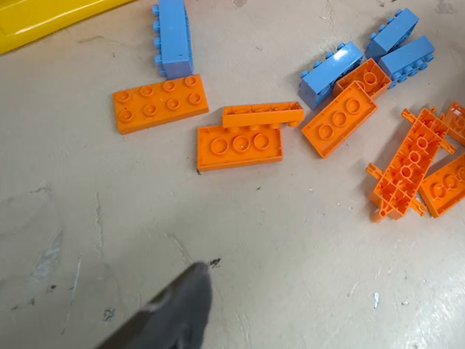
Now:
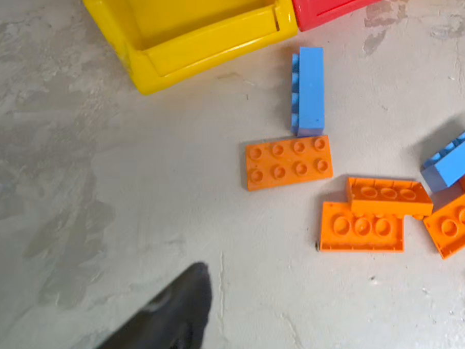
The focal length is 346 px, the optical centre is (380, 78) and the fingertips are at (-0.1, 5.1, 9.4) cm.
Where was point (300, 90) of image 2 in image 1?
[161, 34]
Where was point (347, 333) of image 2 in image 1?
[236, 238]
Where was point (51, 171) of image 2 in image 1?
out of view
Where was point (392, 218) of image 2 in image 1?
[269, 131]
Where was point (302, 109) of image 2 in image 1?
[164, 49]
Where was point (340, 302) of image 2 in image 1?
[226, 214]
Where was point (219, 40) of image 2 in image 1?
out of view
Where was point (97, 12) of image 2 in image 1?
out of view
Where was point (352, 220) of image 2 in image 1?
[230, 140]
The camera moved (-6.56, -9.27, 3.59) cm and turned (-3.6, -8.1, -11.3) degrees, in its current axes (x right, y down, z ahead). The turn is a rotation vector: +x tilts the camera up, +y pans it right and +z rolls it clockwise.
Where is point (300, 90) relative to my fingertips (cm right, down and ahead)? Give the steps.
Match in image 1: (161, 34)
Lens distortion: small
With the camera's turn undone = (161, 34) rotated by (3.6, 8.1, 11.3) degrees = (235, -19)
Parallax in y = -19 - 90 = -109 px
Pixels from centre = -19 - 78 = -97 px
Depth = (focal length * move down - pixels from centre * move ahead) / parallax = (346 * (-9.27) - (-97) * 3.59) / (-109) = (-3207.42 - (-348.23)) / (-109) = -2859.19 / (-109) = 26.2 cm
Right of the camera = (x - centre x) * depth / focal length = (300 - 380) * 26.2 / 346 = -6.1 cm
Down from the camera = (y - centre y) * depth / focal length = (90 - 78) * 26.2 / 346 = 0.9 cm
From the fingertips = (right, down, depth) - fingertips = (-6.1, 0.9, 26.2) - (-0.1, 5.1, 9.4) = (-6.0, -4.2, 16.8) cm
Would closing now pinch that exact spot? no
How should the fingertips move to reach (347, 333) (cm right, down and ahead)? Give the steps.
Match in image 1: (236, 238)
Lens distortion: small
With the camera's turn undone = (236, 238) rotated by (3.6, 8.1, 11.3) degrees = (269, 181)
Parallax in y = 181 - 333 = -152 px
Pixels from centre = 181 - 78 = 103 px
Depth = (focal length * move down - pixels from centre * move ahead) / parallax = (346 * (-9.27) - 103 * 3.59) / (-152) = (-3207.42 - 369.77) / (-152) = -3577.19 / (-152) = 23.5 cm
Right of the camera ≈ -2.2 cm
Down from the camera ≈ 16.2 cm
From the fingertips = (right, down, depth) - fingertips = (-2.2, 16.2, 23.5) - (-0.1, 5.1, 9.4) = (-2.1, 11.1, 14.1) cm
Would closing now pinch that exact spot? no
